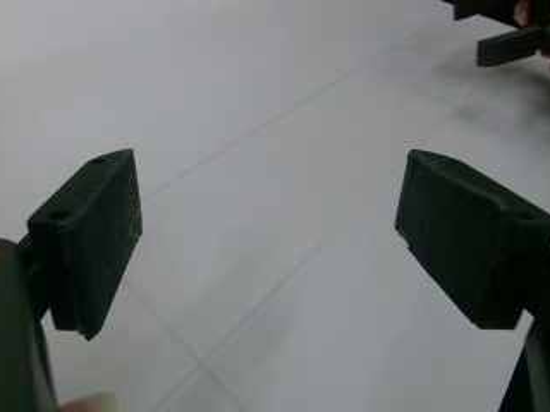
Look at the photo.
What's the 3D distance point [317, 47] to point [6, 287]?
Looks like 36.9cm.
Say the depth of point [471, 157].
Looks like 30.1cm.
Which is nearer to the camera, would you say: point [317, 47] or point [476, 24]?
It's point [317, 47].
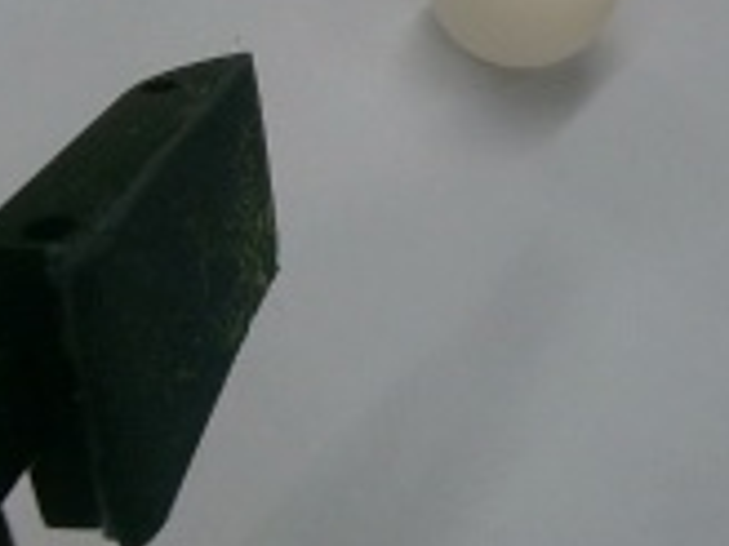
What's the 3D distance point [704, 446] to point [482, 130]?
Looks like 7.6cm.
Say the depth of point [202, 517].
Looks like 16.1cm.
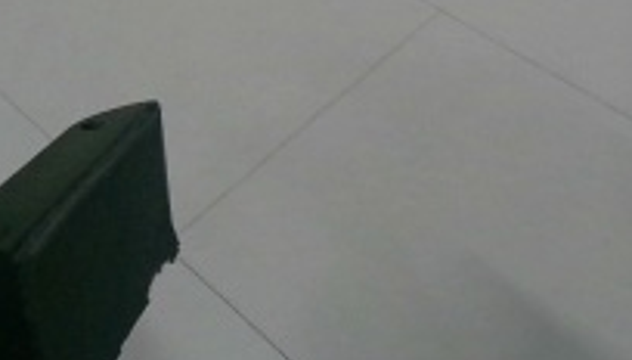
What's the 3D distance point [407, 349] to point [481, 262]?
Looks like 2.3cm.
Say the depth of point [320, 13].
Looks like 17.6cm.
